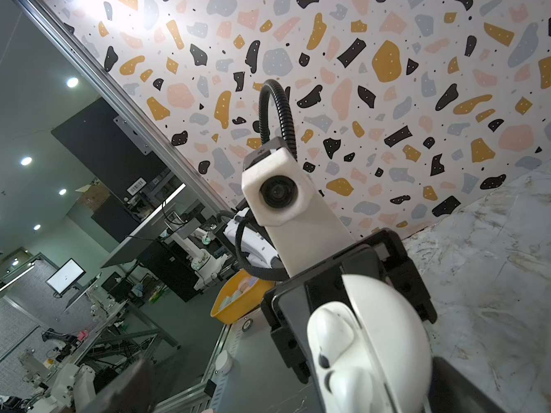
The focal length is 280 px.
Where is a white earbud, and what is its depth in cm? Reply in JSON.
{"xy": [351, 386], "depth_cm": 8.3}
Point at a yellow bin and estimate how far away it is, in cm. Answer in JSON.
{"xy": [249, 300], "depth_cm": 82.8}
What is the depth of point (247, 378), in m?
0.625
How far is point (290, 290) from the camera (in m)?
0.167
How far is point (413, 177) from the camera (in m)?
0.621
